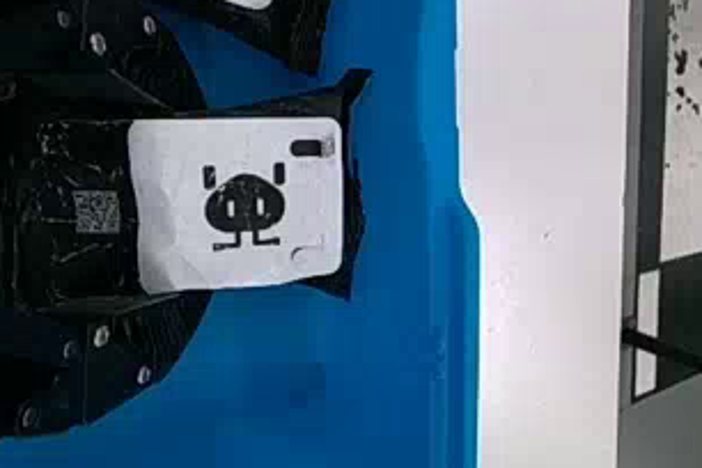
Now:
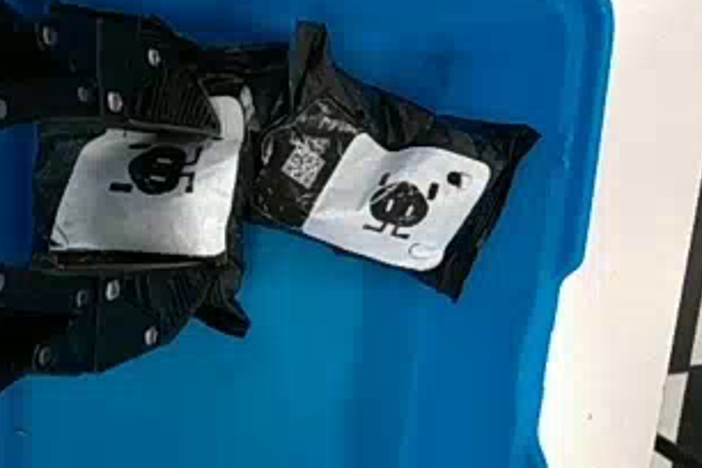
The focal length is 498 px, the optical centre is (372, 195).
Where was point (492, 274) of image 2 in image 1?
[370, 3]
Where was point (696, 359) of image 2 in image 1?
[665, 254]
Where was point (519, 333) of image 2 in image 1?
[409, 55]
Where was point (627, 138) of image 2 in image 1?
out of view
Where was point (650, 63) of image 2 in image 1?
out of view
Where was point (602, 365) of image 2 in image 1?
[547, 173]
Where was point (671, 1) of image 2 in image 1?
out of view
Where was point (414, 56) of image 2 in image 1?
out of view
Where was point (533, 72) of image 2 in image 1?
out of view
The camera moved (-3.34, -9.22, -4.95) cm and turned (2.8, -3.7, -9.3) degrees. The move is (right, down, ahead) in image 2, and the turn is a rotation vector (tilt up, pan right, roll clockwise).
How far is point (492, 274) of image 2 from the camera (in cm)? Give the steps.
Match in image 1: (370, 3)
Lens distortion: small
Without the rotation = (370, 3) rotated by (-2.8, 3.7, 9.3) degrees = (431, 34)
Disparity in y = 34 - 274 = -240 px
Pixels from centre = 34 - 195 = -161 px
Depth = (focal length × move down - pixels from centre × move ahead) / disparity = (498 × (-9.22) - (-161) × (-4.95)) / (-240) = (-4591.56 - 796.95) / (-240) = -5388.51 / (-240) = 22.5 cm
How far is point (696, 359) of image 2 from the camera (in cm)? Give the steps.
Match in image 1: (665, 254)
Lens distortion: small
Without the rotation = (665, 254) rotated by (-2.8, 3.7, 9.3) degrees = (697, 334)
Disparity in y = 334 - 359 = -25 px
Pixels from centre = 334 - 195 = 139 px
Depth = (focal length × move down - pixels from centre × move ahead) / disparity = (498 × (-9.22) - 139 × (-4.95)) / (-25) = (-4591.56 - (-688.05)) / (-25) = -3903.51 / (-25) = 156.1 cm
